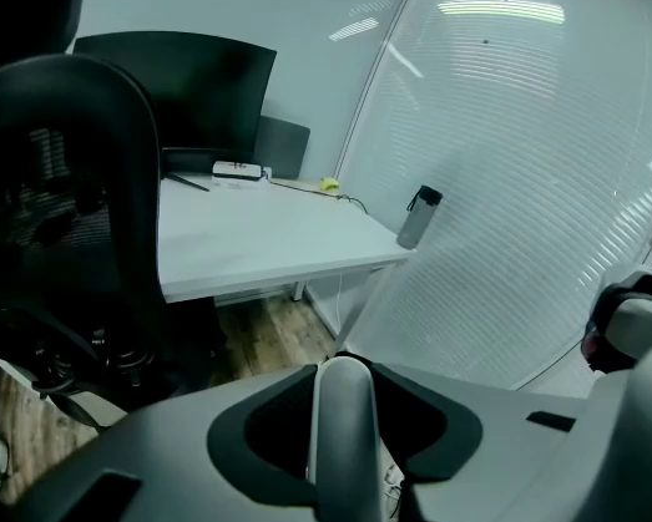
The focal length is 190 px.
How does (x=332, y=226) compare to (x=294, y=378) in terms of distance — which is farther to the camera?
(x=332, y=226)

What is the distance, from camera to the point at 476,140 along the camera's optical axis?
1.396 feet

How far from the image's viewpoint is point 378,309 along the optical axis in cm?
83.2

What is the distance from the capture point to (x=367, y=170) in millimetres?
812

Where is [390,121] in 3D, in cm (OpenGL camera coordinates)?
(25.7, 59.8, -67.3)

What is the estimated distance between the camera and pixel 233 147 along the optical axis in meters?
0.55

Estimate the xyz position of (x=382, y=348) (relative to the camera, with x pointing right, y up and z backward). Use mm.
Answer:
(266, -423, -828)

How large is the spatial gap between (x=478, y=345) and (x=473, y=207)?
45.9 centimetres

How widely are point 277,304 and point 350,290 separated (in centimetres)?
53.8

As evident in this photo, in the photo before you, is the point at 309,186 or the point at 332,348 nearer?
the point at 309,186

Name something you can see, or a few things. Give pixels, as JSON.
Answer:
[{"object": "pale grey handle", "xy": [352, 476]}]

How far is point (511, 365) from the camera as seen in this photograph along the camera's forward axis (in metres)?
0.37

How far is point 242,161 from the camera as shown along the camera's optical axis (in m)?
0.63

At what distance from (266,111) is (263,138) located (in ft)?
0.39

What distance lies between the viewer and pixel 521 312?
36.4 cm

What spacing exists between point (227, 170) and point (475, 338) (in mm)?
1005

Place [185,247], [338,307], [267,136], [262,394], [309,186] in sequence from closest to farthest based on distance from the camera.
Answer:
1. [262,394]
2. [185,247]
3. [267,136]
4. [309,186]
5. [338,307]

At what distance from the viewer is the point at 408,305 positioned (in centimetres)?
70.0
